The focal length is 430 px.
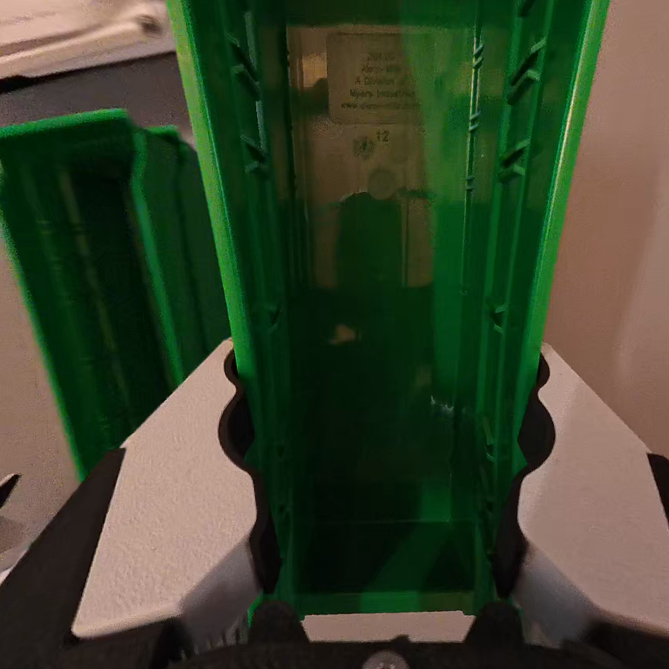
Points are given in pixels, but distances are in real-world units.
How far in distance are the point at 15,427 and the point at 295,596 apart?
1.566 feet

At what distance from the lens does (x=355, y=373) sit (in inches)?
8.25

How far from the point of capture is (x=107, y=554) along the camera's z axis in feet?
0.225

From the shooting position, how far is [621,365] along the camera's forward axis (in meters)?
0.326

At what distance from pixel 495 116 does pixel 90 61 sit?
1.319 ft

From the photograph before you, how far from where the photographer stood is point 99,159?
33.3 centimetres

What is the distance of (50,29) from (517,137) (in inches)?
11.96

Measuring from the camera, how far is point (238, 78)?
0.436 ft

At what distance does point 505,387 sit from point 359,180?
11.0 centimetres

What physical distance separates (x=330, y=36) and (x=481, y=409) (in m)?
0.159

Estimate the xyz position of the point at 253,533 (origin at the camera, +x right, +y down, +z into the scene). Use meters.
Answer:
(-0.013, 0.033, 0.070)

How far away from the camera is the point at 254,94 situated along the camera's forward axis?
0.474 ft

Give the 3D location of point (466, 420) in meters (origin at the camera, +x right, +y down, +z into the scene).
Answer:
(0.061, 0.040, 0.187)

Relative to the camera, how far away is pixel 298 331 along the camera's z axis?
0.607ft

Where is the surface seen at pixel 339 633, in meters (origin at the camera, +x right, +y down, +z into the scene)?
(0.007, 0.317, 0.432)

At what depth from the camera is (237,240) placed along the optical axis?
12.2 cm

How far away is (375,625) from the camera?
0.418m
